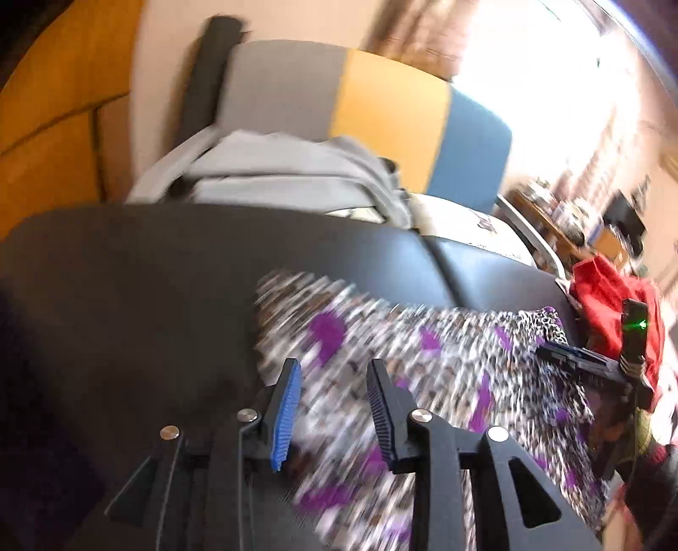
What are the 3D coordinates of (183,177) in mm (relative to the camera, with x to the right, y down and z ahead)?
(-348, -267, 487)

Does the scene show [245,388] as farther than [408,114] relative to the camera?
No

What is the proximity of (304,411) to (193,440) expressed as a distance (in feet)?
0.388

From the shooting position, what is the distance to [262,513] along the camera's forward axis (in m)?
0.120

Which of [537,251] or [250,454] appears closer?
[250,454]

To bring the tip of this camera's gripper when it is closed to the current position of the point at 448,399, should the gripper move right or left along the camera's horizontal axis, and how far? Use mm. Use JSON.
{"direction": "right", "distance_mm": 96}

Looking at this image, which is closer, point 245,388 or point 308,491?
point 308,491

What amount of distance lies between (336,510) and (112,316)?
252 millimetres

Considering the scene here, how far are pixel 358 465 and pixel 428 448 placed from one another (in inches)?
4.63

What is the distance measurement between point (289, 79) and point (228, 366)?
841mm

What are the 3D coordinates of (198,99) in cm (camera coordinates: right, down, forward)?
(-47.2, -67.7, 62.8)

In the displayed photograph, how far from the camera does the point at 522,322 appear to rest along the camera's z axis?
11.28 inches

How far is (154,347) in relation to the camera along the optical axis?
17.9 cm

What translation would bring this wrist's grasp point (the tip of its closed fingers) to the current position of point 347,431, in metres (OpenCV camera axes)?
(0.009, 0.062, 0.037)

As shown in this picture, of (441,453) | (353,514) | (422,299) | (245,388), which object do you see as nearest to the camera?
(441,453)

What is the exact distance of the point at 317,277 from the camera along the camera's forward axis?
27.6cm

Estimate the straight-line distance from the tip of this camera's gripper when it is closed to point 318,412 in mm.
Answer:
67

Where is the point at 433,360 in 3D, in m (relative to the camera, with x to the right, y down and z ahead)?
(0.089, 0.059, 0.218)

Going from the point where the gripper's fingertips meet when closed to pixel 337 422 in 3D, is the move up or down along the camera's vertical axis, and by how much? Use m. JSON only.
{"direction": "down", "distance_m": 0.057}

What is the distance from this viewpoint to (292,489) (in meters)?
0.136

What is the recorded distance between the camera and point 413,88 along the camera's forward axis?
0.643 meters

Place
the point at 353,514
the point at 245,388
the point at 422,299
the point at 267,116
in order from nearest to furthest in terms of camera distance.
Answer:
the point at 353,514
the point at 245,388
the point at 422,299
the point at 267,116

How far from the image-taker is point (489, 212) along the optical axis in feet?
3.029

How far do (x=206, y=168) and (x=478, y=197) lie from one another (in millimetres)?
954

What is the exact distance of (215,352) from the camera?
19.4cm

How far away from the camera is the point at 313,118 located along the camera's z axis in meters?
0.694

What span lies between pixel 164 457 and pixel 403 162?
3.071 feet
